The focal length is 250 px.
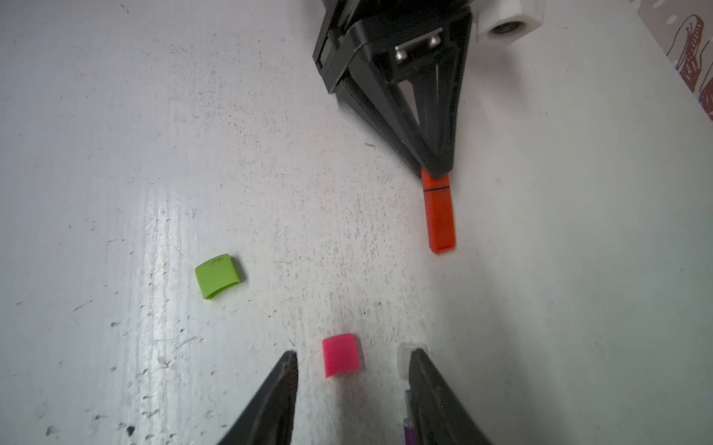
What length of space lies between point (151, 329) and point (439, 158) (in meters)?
0.18

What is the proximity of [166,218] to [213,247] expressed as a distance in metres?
0.03

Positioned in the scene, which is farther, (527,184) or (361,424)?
(527,184)

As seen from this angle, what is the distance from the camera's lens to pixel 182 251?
0.14m

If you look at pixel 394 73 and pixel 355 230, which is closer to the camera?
pixel 394 73

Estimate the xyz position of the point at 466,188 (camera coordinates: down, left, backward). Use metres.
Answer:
(-0.023, -0.087, -0.193)

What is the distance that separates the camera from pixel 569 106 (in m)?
0.25

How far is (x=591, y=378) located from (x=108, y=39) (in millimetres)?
393

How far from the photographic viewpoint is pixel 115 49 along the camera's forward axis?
173 mm

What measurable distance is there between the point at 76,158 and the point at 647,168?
46.2 centimetres

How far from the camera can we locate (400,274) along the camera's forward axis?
0.528 feet

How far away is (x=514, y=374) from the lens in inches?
6.11

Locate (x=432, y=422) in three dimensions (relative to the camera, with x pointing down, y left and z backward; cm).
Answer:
(5.4, -2.2, -7.2)

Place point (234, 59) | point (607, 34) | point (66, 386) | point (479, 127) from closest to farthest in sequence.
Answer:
point (66, 386) → point (234, 59) → point (479, 127) → point (607, 34)

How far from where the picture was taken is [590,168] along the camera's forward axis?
0.23m

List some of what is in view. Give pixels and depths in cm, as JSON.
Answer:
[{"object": "orange usb drive", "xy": [439, 215], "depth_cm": 16.6}, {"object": "loose pink cap", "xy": [341, 354], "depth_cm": 13.3}, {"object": "green cap", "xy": [218, 275], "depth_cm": 13.4}]

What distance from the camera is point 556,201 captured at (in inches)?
8.18

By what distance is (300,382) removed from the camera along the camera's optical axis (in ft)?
0.43
